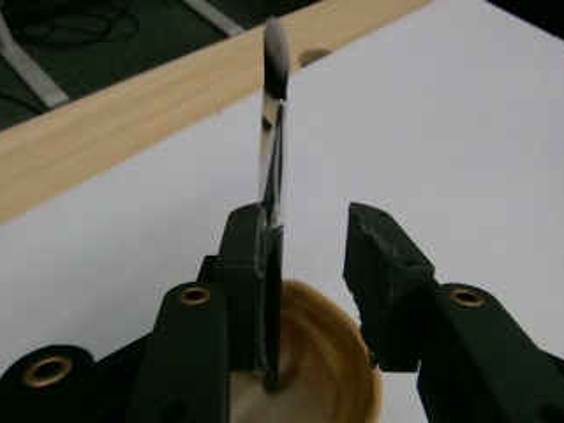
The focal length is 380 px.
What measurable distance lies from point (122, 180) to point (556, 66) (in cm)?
45.2

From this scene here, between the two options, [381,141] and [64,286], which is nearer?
[64,286]

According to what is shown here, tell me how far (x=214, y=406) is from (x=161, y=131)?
0.958 feet

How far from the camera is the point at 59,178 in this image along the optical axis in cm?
26.9

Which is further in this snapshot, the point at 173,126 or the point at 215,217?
the point at 173,126

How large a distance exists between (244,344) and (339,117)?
267 mm

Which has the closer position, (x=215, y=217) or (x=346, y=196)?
(x=215, y=217)

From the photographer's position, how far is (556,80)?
0.399m

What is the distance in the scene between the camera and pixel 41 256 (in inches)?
8.37

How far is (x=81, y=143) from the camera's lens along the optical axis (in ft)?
0.955

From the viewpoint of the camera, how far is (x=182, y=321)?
63mm

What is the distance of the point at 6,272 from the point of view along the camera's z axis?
0.205 metres

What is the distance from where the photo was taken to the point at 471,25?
0.441 m

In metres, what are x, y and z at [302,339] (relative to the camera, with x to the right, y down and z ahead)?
(0.008, 0.051, 0.154)

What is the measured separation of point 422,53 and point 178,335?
1.346ft

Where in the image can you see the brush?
[274,133]

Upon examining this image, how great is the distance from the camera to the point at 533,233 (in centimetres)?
27.5

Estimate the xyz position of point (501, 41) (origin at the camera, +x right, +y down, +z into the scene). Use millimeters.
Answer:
(245, -190, 429)
